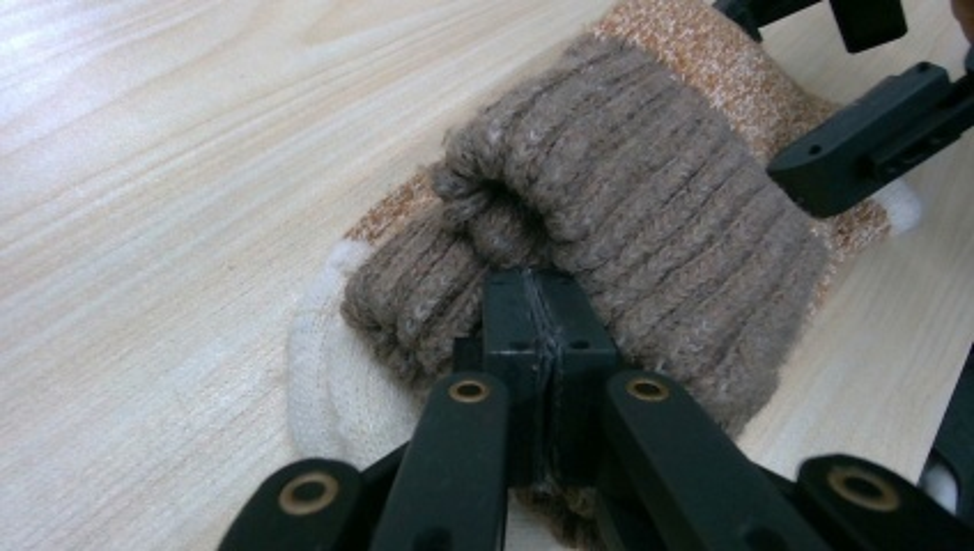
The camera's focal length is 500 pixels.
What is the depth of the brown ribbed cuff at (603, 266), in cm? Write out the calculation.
Real span: about 8.3 cm
Edge pixels: (443, 156), (775, 384)
Apparent span = sqrt((775 - 443)^2 + (384 - 156)^2) = 403 px
Depth = focal length * real span / apparent span = 500 * 8.3 / 403 = 10.3 cm
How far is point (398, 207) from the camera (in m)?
0.154
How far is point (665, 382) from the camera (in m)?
0.072
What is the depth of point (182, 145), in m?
0.149
